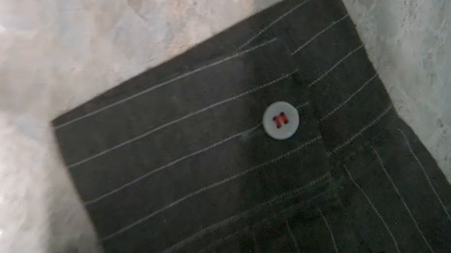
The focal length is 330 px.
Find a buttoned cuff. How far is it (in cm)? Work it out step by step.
Position in the image: (190, 161)
Endpoints: (87, 210), (371, 65)
Span in pixels = √((371 - 87)² + (210 - 65)²) = 319 px
Physical span ≈ 10.6 cm
Distance = focal length × physical span / span in pixels = 330 × 10.6 / 319 = 11.0 cm
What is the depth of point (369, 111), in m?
0.119
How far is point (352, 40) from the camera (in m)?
0.117
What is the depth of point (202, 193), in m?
0.104
